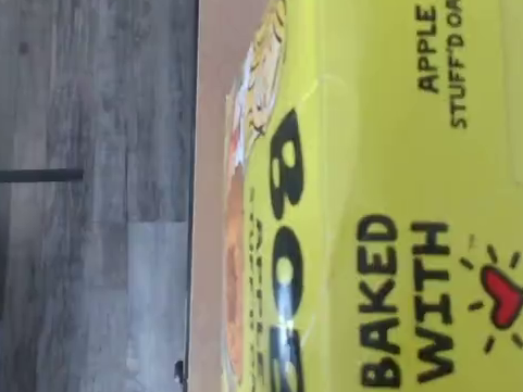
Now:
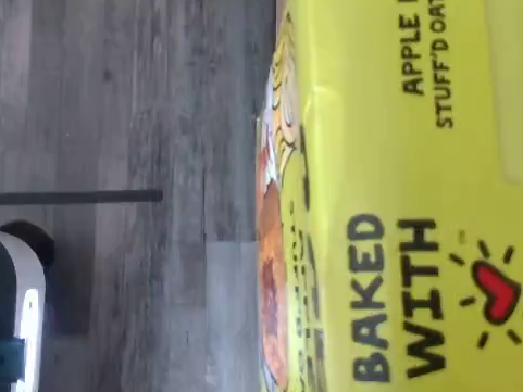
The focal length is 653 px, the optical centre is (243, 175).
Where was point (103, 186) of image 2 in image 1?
[19, 164]
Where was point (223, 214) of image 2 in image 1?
[146, 194]
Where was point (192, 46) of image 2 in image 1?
[116, 19]
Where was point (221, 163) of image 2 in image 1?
[145, 141]
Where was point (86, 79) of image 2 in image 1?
[1, 52]
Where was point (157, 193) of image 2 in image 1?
[77, 173]
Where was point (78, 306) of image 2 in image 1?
out of view
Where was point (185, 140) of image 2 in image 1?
[107, 117]
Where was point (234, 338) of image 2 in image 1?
[156, 320]
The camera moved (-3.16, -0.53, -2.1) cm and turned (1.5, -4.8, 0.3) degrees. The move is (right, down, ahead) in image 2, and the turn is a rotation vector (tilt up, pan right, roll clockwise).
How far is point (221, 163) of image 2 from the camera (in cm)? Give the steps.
Match in image 1: (145, 141)
Lens distortion: small
With the camera's turn undone = (145, 141) rotated by (-1.5, 4.8, -0.3) degrees = (200, 159)
Shift in x = 200 − 221 = -21 px
Pixels from centre = 200 − 243 = -43 px
Depth = (focal length × move right − pixels from centre × move ahead) ÷ shift = (653 × (-3.16) − (-43) × (-2.1)) ÷ (-21) = (-2063.48 − 90.3) ÷ (-21) = -2153.78 ÷ (-21) = 102.6 cm
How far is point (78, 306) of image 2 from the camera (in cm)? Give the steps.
Match in image 1: out of view, so can't triangulate
Estimated depth ≈ 98.9 cm
